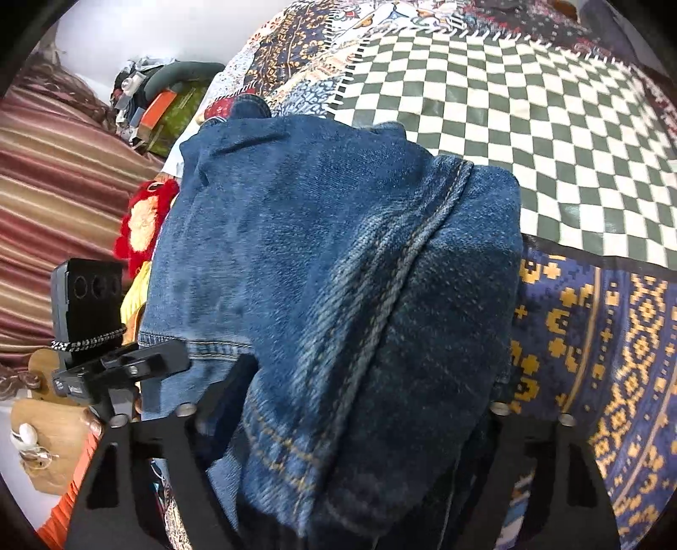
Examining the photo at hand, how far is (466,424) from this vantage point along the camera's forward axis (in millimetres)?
69

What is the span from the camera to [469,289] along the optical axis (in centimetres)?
7.2

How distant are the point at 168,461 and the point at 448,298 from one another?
9.7 cm

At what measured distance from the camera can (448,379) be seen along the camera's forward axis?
2.75 inches

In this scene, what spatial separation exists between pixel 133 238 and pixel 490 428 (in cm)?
76.8

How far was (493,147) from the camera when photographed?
116 mm

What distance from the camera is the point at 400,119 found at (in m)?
0.139

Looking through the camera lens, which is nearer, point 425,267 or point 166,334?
point 425,267

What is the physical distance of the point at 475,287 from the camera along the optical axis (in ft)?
0.236

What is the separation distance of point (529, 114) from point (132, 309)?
1.996 feet

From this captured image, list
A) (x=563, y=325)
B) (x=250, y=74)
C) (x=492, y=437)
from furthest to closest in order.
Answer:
(x=250, y=74)
(x=563, y=325)
(x=492, y=437)

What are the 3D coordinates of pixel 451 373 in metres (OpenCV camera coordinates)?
(0.033, 0.027, 0.070)

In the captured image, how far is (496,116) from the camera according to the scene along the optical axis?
11.5 cm

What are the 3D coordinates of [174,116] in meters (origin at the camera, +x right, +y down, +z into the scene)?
(-0.937, -0.946, 1.000)

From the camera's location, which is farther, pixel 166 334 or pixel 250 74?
pixel 250 74

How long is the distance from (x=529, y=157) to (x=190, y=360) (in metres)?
0.227

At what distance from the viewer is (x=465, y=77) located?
12.2 centimetres
